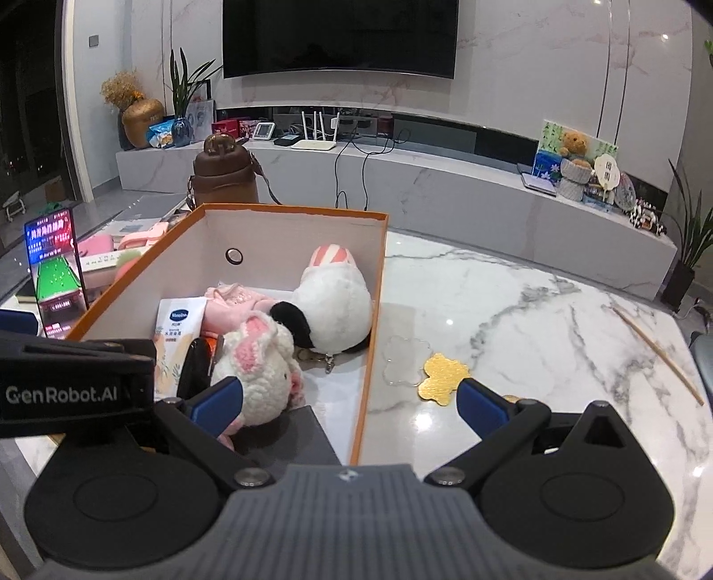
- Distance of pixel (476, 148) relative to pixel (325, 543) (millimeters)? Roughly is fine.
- 1630 millimeters
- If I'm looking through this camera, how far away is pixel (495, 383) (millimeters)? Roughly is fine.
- 307 millimeters
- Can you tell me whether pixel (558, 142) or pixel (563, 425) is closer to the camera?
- pixel (563, 425)
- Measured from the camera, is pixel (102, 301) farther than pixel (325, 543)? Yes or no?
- yes
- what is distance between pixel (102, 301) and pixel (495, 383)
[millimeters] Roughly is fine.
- 364 millimeters
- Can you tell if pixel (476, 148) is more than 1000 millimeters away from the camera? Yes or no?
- yes
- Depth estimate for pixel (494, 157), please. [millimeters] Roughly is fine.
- 1358 millimeters
